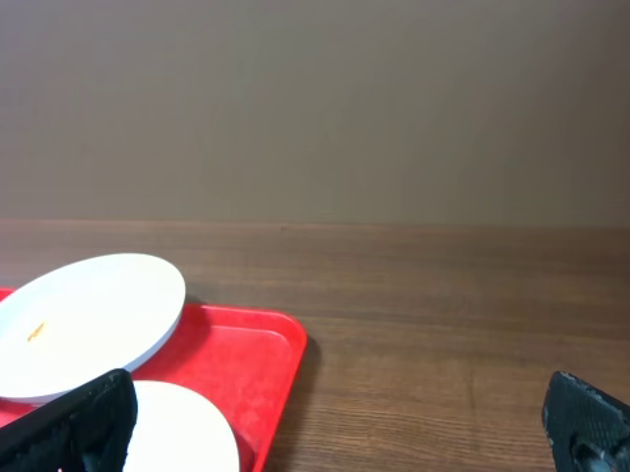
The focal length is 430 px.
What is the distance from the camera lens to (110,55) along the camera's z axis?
58.2cm

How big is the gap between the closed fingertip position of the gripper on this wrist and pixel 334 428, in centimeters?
23.7

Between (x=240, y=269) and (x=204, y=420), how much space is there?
9.62 inches

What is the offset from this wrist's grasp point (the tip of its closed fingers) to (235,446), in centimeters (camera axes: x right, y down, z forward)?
(-5.5, 9.8, 17.5)

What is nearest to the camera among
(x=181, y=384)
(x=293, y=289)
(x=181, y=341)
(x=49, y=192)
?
(x=181, y=384)

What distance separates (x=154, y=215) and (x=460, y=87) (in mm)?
488

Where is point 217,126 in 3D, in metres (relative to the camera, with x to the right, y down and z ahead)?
(-0.135, -0.153, 0.602)

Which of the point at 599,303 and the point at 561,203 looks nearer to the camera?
the point at 599,303

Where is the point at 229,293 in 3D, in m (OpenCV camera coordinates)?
(-0.094, 0.063, 0.479)

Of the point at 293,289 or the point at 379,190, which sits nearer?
the point at 293,289

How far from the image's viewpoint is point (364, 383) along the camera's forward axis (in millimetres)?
345

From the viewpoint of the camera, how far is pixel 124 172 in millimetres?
657

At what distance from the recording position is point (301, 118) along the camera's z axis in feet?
1.897

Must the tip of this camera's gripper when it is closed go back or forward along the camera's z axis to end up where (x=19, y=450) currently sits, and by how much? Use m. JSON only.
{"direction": "back", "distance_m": 0.030}

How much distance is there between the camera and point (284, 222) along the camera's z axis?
0.651 meters

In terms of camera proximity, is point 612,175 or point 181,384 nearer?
point 181,384

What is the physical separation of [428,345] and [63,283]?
37.4cm

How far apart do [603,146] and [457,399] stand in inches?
16.38

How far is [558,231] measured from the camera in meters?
0.575

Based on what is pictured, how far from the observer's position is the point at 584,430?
0.251 feet

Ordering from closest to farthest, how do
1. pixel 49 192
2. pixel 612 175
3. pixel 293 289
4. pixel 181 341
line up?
1. pixel 181 341
2. pixel 293 289
3. pixel 612 175
4. pixel 49 192

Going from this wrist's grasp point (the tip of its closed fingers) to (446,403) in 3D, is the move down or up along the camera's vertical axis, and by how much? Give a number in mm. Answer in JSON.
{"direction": "down", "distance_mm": 93}

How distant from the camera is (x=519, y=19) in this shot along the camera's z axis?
0.485 metres

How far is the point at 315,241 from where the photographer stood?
58.5 centimetres

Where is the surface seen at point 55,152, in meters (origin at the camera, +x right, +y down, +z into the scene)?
(-0.389, -0.126, 0.660)

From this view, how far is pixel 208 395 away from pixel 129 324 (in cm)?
12.6

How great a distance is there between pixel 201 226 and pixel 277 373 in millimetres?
351
